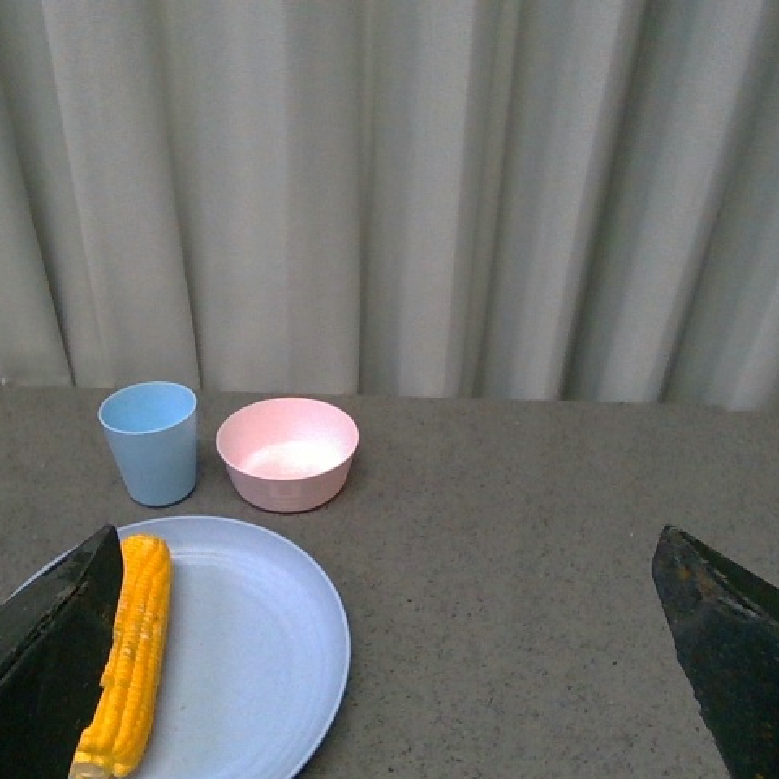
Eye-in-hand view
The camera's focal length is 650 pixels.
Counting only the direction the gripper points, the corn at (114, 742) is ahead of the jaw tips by five inches.
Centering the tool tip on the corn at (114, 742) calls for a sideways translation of four inches to the left.
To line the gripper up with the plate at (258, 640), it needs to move two inches to the left.
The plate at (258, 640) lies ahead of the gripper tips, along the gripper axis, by eight inches.
